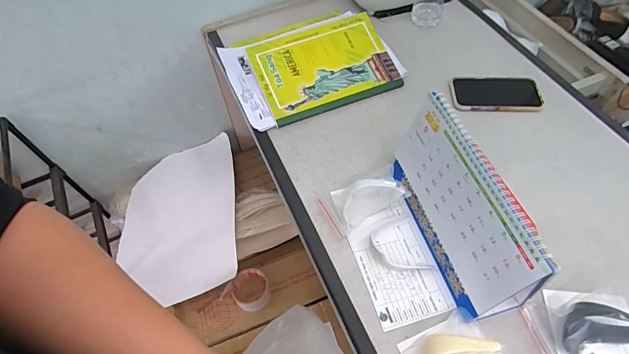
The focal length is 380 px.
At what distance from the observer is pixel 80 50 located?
0.712m

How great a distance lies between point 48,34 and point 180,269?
514 millimetres

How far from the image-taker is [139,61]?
787 mm

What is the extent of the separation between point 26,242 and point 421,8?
0.811 metres

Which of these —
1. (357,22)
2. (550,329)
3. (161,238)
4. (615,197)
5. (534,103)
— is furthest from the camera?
(161,238)

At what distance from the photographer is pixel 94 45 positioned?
0.718 meters

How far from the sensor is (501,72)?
2.298 feet

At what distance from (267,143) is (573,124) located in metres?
0.506

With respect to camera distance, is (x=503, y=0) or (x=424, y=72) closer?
(x=424, y=72)

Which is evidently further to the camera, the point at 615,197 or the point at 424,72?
the point at 424,72

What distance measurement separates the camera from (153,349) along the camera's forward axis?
0.926 ft

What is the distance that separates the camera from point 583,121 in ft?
2.043

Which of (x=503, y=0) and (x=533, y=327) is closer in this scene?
(x=533, y=327)

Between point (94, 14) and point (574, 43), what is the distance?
0.971 m

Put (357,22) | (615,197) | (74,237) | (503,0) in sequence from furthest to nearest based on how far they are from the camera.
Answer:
(503,0) → (357,22) → (615,197) → (74,237)

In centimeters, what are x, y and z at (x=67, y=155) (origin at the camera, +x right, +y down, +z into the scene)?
(-56.6, -4.9, 86.1)

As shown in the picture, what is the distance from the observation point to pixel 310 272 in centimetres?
88.6

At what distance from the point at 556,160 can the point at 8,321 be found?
2.249 ft

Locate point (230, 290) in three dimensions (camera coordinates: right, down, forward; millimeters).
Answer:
(-192, 258, 860)

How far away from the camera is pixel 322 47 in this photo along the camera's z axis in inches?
27.91

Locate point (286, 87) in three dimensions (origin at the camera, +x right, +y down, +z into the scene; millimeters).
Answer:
(-50, -159, 668)

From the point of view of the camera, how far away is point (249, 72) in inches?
27.19

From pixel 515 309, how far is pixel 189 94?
79.0 cm
